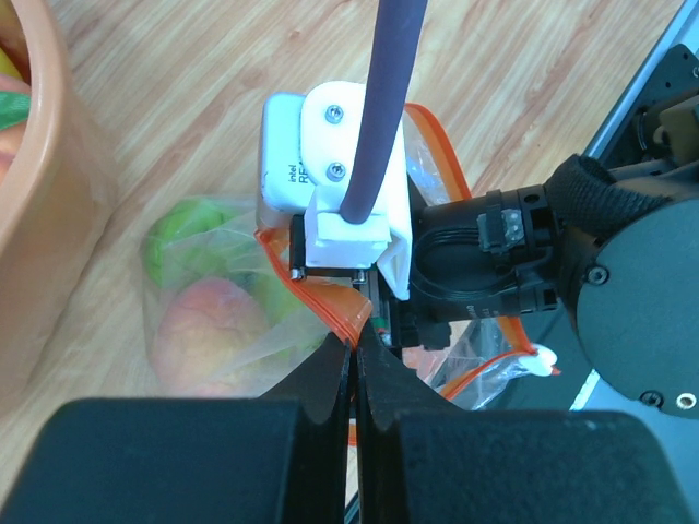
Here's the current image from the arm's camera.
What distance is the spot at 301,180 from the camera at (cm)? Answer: Looks like 11.8 cm.
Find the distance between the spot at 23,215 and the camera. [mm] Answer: 142 mm or so.
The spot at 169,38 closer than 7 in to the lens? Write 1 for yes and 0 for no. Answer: 0
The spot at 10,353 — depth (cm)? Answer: Its depth is about 19.9 cm.
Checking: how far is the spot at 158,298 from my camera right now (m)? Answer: Its depth is about 0.300 m.
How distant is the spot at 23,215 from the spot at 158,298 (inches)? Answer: The distance is about 6.5 in.
